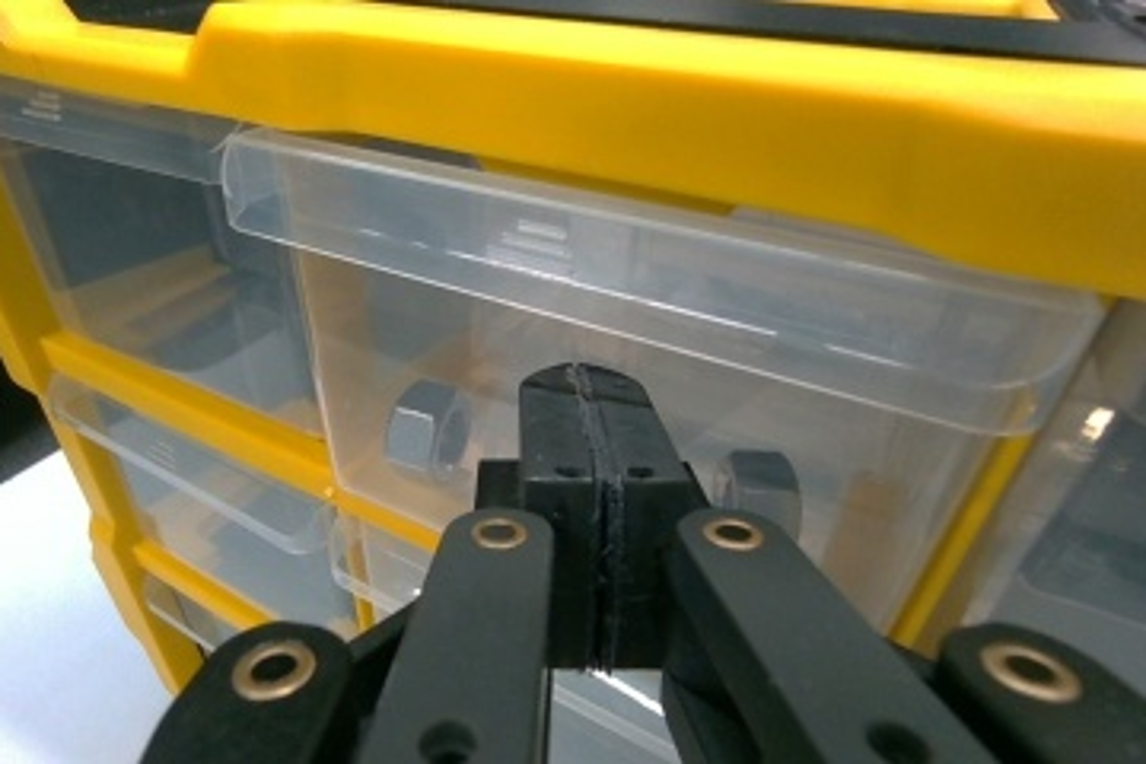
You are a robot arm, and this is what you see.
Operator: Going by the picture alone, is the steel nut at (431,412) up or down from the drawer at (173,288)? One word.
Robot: down
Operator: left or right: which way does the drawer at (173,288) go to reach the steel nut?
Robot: right
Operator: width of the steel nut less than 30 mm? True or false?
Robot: true
